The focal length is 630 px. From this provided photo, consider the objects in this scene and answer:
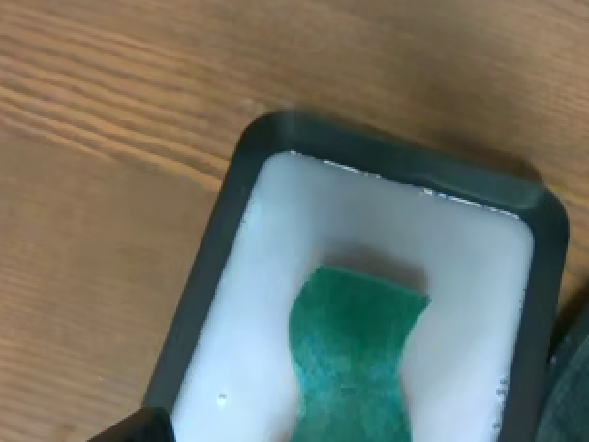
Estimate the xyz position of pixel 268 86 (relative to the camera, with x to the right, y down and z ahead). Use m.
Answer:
(-0.014, -0.084, 0.402)

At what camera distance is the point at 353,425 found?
313 mm

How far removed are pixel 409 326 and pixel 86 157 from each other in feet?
0.689

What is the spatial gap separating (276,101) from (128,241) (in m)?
0.119

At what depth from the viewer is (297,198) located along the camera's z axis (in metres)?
0.375

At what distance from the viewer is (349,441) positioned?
1.018 feet

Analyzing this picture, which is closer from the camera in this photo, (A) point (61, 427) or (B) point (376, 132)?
(A) point (61, 427)

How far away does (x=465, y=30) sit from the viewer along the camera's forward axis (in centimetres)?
41.0

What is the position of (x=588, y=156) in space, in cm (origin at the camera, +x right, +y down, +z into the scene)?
(18.9, -4.2, 38.0)

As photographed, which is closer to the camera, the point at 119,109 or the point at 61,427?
the point at 61,427

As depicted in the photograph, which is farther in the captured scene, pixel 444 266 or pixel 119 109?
pixel 119 109

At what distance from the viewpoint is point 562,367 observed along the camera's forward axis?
0.332 metres

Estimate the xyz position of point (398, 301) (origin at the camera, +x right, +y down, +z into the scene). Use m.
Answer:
(0.056, 0.043, 0.333)

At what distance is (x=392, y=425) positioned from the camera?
1.035 ft

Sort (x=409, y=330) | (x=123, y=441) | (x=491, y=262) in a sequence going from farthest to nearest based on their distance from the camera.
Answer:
1. (x=491, y=262)
2. (x=409, y=330)
3. (x=123, y=441)

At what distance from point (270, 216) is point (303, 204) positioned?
0.065 ft

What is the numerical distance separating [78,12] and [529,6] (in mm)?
293

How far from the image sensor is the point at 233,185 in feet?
1.170

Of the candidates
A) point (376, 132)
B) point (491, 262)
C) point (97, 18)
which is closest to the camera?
point (491, 262)

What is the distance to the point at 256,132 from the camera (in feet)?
1.168

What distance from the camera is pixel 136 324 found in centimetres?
36.3

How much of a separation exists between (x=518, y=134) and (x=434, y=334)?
0.141m
